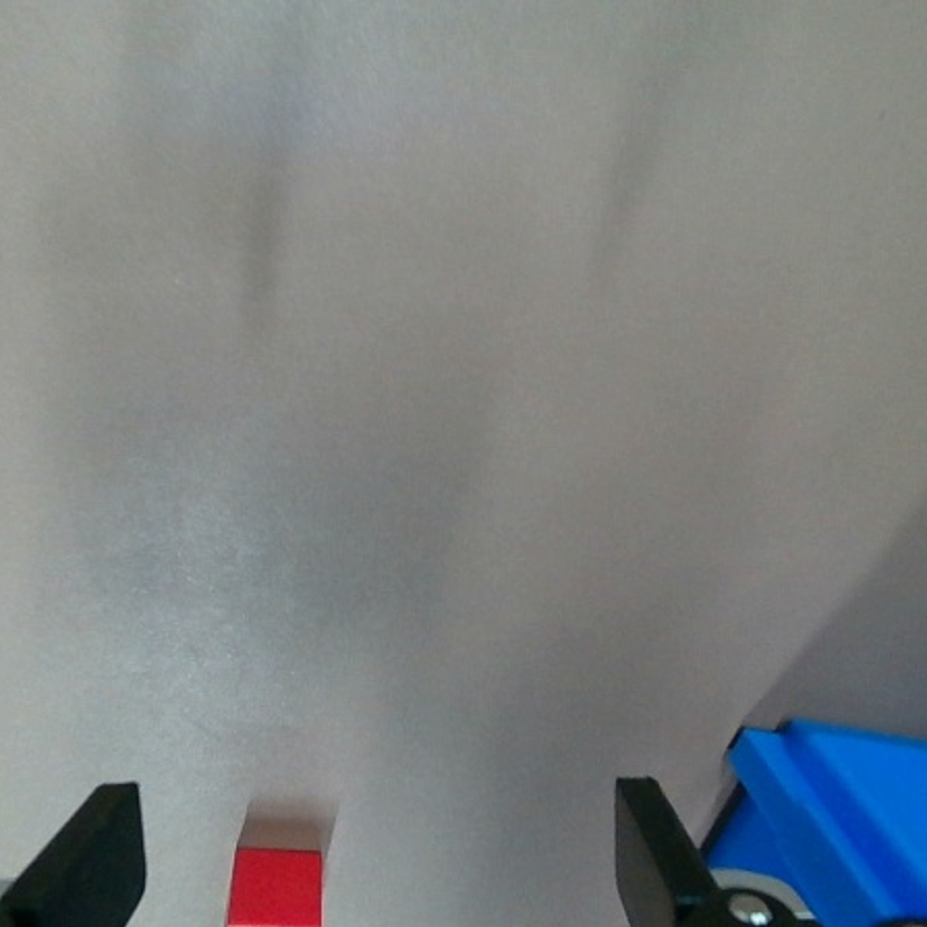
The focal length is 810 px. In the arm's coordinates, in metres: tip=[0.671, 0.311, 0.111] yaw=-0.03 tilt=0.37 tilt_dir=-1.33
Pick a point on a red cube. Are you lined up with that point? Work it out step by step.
Red cube: pixel (272, 923)
Where the gripper would land: (359, 527)
Error right in the picture ≈ -0.040 m
Error up in the picture ≈ -0.145 m
Picture right, in the arm's axes = (cos(yaw), sin(yaw)) = (cos(-0.03), sin(-0.03)) = (1.000, -0.030)
Picture up, in the arm's axes = (-sin(yaw), cos(yaw)) = (0.030, 1.000)
Move = error right * picture right + error up * picture up = -0.040 * (1.000, -0.030) + (-0.145) * (0.030, 1.000) = (-0.044, -0.144) m
Target = tip + move = (0.671, 0.311) + (-0.044, -0.144) = (0.627, 0.167) m
Length of the move = sqrt((-0.044)^2 + (-0.144)^2) = 0.151 m
Lined up (within 0.02 m)? 0.151 >= 0.02, so no
